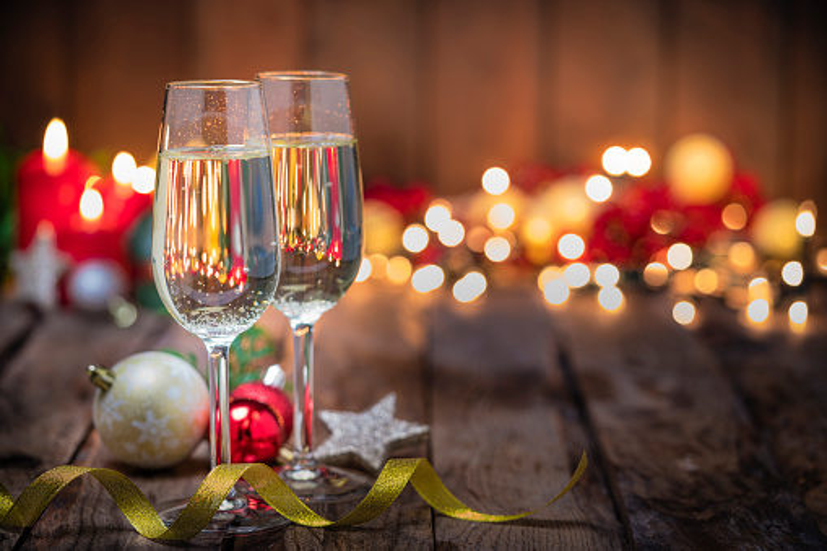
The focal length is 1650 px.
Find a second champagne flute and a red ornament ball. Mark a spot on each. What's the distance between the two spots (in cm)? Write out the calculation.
Second champagne flute: pixel (314, 244), depth ≈ 78.9 cm
Red ornament ball: pixel (259, 423), depth ≈ 85.5 cm
Offset across the image ≈ 9.7 cm
Depth offset = 85.5 − 78.9 = 6.6 cm
Total distance = √(offset across the image² + depth offset²) = √(9.7² + 6.6²) = 11.7 cm
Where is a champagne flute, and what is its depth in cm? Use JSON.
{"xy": [215, 246], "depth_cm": 72.6}
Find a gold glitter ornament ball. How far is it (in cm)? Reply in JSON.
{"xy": [150, 408], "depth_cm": 84.7}
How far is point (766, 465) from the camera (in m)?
0.864
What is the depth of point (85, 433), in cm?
91.5
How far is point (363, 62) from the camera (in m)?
1.677
